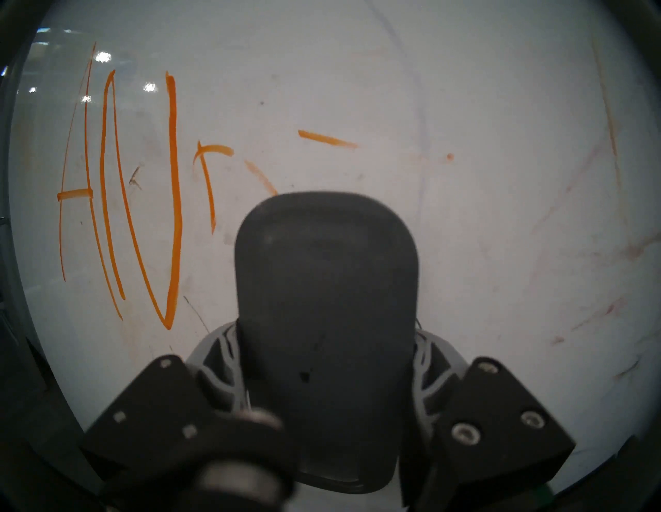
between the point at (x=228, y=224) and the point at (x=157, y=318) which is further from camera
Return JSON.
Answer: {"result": "point at (x=157, y=318)"}
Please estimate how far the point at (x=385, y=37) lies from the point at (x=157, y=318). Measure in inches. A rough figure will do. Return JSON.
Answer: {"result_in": 7}
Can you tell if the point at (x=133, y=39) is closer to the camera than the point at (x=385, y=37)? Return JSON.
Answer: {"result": false}
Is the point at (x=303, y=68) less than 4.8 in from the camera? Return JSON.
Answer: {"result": true}
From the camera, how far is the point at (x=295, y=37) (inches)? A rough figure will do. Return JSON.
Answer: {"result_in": 3}
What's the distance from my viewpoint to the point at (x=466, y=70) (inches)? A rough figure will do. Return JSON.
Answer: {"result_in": 3}
